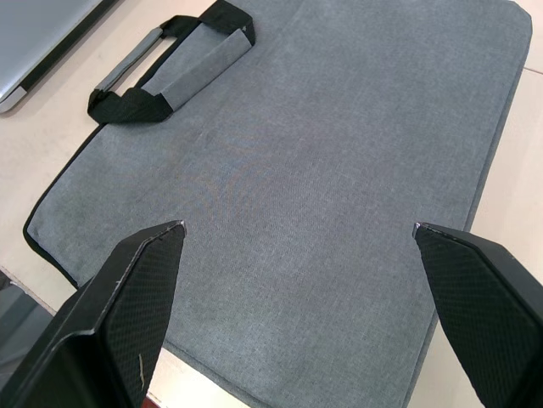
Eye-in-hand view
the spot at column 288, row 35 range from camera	30.8 cm.
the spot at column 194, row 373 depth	20.0 cm.
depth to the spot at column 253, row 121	26.3 cm.
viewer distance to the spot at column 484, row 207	24.0 cm.
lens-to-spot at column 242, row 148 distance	25.1 cm.
